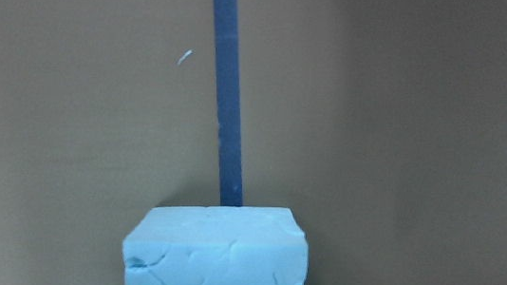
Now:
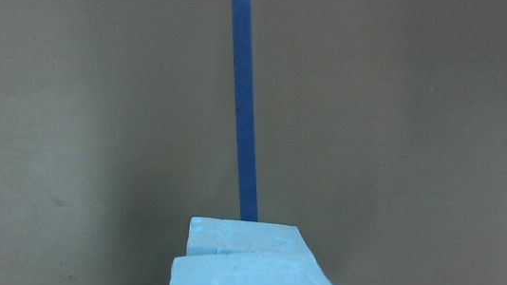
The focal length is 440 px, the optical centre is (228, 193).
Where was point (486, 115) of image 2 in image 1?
out of view
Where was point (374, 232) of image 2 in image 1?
out of view
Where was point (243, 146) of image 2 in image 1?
out of view
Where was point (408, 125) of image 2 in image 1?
out of view
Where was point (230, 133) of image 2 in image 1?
out of view
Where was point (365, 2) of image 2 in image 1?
out of view
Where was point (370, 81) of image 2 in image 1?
out of view
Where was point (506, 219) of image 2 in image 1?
out of view
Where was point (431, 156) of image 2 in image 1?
out of view
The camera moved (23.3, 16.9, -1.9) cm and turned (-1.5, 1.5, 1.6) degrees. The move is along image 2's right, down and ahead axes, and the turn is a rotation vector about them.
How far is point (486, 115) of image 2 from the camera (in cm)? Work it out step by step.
Same point in image 1: out of view, so can't triangulate
Depth by eye ≈ 24.6 cm
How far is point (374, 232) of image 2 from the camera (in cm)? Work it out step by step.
Same point in image 1: out of view, so can't triangulate
Depth by eye ≈ 25.9 cm
